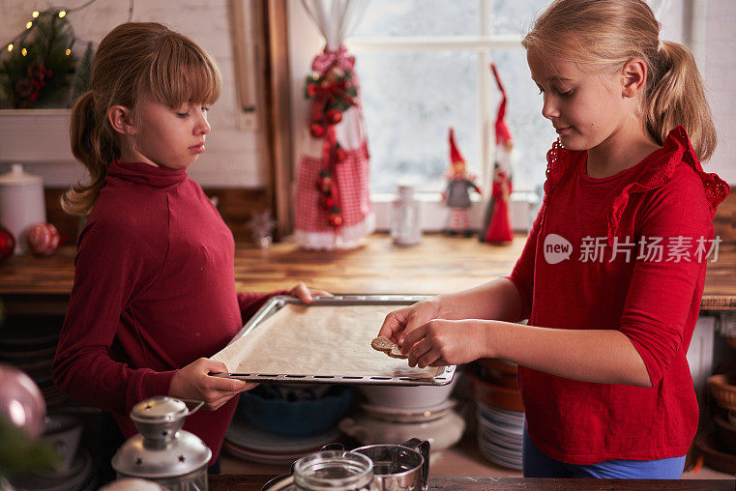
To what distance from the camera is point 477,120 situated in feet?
9.46

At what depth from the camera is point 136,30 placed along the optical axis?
1363 mm

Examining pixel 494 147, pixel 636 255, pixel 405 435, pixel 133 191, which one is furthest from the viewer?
pixel 494 147

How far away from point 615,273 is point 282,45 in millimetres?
1903

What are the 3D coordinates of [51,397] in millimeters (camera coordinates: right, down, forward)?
(-1039, 501, 2360)

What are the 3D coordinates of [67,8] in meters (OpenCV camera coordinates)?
(-1.10, -0.87, 2.64)

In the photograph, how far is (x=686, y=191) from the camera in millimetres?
1076

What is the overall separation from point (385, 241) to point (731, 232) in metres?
1.27

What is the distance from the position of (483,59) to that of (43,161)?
1752 mm

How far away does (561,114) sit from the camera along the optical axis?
45.4 inches

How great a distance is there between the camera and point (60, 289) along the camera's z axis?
219 centimetres

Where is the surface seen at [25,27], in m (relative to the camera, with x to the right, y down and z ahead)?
(-1.26, -0.81, 2.66)

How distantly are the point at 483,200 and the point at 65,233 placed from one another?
1.66m

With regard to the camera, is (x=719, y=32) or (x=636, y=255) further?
(x=719, y=32)

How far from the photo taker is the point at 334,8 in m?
2.59

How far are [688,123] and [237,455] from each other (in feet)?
5.87

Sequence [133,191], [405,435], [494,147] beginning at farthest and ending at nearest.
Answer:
[494,147]
[405,435]
[133,191]

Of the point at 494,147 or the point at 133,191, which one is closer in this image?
the point at 133,191

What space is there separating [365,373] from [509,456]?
1.31 m

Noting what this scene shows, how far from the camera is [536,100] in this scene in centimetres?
282

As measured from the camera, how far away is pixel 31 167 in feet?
9.19

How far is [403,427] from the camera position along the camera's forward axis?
7.75 feet

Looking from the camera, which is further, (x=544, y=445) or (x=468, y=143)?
(x=468, y=143)
